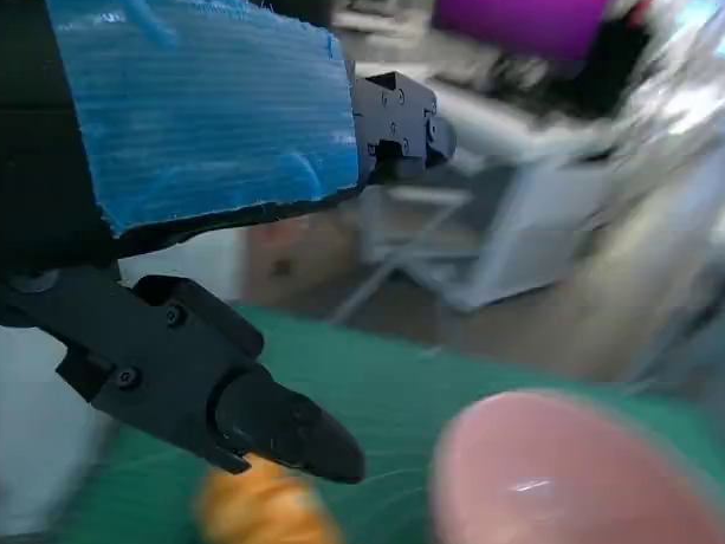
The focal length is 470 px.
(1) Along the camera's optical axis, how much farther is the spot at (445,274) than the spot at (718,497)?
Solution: I'd say 99.0 centimeters.
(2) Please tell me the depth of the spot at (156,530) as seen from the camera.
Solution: I'd say 29.7 centimeters.
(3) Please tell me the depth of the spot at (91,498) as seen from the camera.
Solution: 30.3 centimeters from the camera.
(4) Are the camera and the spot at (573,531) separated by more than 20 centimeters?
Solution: yes
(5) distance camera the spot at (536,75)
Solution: Roughly 134.4 centimeters.
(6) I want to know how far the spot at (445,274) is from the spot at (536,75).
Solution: I get 64.3 centimeters.
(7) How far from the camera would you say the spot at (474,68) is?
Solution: About 139.3 centimeters.
